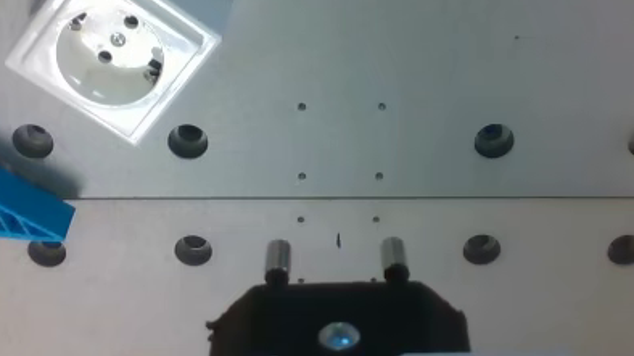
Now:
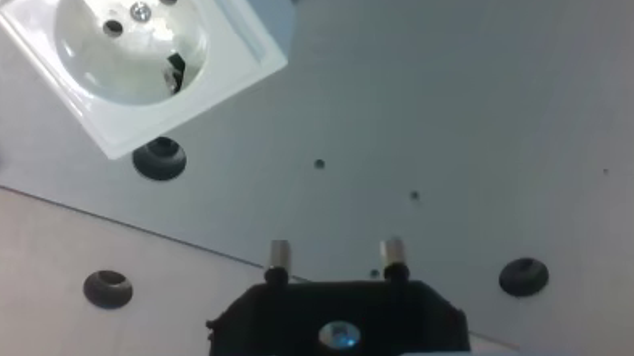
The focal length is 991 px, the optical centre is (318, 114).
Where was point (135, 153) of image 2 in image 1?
[170, 143]
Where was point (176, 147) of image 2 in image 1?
[199, 130]
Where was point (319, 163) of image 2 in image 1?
[301, 106]
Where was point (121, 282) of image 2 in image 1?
[203, 244]
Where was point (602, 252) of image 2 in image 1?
[546, 100]
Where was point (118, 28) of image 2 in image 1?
[108, 55]
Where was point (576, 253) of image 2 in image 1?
[526, 108]
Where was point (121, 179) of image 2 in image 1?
[167, 165]
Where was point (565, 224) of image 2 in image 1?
[506, 89]
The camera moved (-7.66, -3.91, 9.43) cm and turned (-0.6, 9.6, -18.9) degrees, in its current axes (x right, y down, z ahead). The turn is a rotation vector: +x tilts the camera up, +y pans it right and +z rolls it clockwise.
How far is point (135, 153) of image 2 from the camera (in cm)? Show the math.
Match in image 1: (170, 143)
Lens distortion: small
Without the rotation = (170, 143) rotated by (0.6, -9.6, 18.9) degrees = (-2, 54)
Disparity in x = -2 - 135 = -137 px
Pixels from centre = -2 - 318 = -320 px
Depth = (focal length × move right - pixels from centre × move ahead) / disparity = (991 × (-7.66) - (-320) × 9.43) / (-137) = (-7591.06 - (-3017.6)) / (-137) = -4573.46 / (-137) = 33.4 cm
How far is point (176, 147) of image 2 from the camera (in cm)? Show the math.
Match in image 1: (199, 130)
Lens distortion: small
Without the rotation = (199, 130) rotated by (0.6, -9.6, 18.9) degrees = (32, 52)
Disparity in x = 32 - 176 = -144 px
Pixels from centre = 32 - 318 = -286 px
Depth = (focal length × move right - pixels from centre × move ahead) / disparity = (991 × (-7.66) - (-286) × 9.43) / (-144) = (-7591.06 - (-2696.98)) / (-144) = -4894.08 / (-144) = 34.0 cm
